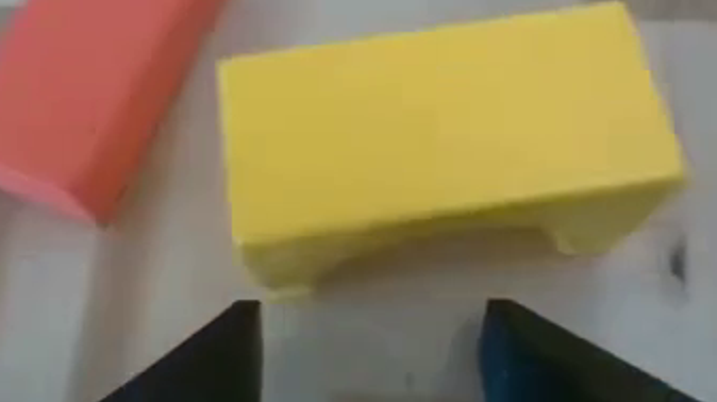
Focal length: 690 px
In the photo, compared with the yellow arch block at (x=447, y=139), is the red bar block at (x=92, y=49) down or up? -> Up
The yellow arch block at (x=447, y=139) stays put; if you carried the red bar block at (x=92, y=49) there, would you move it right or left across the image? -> Right
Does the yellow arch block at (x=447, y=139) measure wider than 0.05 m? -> No
